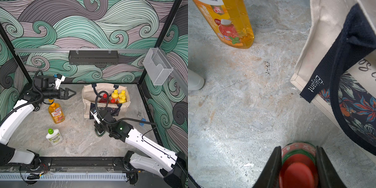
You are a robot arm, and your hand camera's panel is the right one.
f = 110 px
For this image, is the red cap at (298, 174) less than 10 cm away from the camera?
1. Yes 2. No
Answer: 1. Yes
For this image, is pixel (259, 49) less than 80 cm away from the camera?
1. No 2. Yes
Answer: 2. Yes
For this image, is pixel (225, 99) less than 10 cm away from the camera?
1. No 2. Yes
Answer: 1. No
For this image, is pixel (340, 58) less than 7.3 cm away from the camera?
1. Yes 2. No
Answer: 2. No
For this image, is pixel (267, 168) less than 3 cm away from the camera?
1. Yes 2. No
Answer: 2. No
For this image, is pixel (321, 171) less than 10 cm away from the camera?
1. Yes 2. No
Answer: 1. Yes
